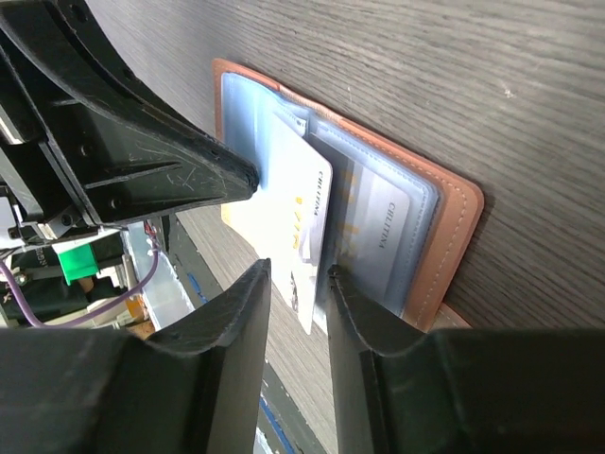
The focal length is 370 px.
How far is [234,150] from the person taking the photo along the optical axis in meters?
0.21

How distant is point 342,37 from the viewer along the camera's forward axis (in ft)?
0.41

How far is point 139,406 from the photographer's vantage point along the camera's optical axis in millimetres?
40

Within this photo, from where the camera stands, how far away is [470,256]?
10.5 centimetres

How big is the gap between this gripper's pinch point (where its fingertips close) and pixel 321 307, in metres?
0.03

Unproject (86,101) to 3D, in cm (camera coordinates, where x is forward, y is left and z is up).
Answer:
(15.5, 9.2, 5.3)

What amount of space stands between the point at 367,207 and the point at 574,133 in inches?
2.56

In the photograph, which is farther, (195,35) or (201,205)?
(195,35)

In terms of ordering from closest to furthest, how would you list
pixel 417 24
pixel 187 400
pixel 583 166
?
pixel 187 400
pixel 583 166
pixel 417 24

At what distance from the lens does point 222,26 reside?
0.640 feet

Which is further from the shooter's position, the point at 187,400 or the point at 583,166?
the point at 583,166

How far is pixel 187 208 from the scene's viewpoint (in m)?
0.19

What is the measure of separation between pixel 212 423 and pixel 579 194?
0.285ft

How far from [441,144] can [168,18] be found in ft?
0.79

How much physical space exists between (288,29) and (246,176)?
6.9 cm

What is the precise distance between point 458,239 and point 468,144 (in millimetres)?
27

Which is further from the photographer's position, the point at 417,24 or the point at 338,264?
the point at 338,264

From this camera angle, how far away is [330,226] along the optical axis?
151 mm

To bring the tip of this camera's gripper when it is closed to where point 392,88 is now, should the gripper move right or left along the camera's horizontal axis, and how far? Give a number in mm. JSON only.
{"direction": "right", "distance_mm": 30}

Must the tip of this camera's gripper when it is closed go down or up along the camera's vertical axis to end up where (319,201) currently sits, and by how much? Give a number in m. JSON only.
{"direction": "up", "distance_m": 0.027}

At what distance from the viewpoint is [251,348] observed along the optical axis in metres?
0.10

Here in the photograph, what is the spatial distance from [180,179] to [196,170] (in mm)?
11

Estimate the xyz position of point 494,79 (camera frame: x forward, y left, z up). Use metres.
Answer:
(0.087, -0.045, 0.035)

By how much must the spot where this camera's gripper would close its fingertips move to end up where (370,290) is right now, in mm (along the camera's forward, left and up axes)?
(-8, -28, -6)

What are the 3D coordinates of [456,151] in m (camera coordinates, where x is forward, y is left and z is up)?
(0.100, -0.041, 0.020)

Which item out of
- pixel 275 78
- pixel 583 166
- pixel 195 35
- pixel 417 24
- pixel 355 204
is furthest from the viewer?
pixel 195 35

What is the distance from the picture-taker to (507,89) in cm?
8.5
